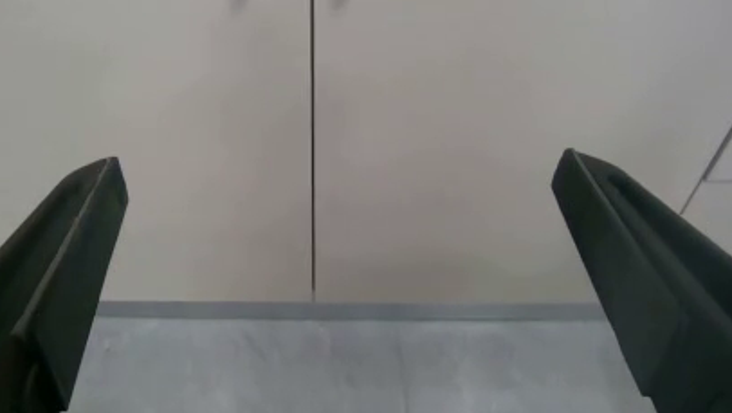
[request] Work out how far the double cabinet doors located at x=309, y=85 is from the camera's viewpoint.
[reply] Around 47.5 cm
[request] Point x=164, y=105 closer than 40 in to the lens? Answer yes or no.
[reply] Yes
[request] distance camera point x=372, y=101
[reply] Around 49.4 cm
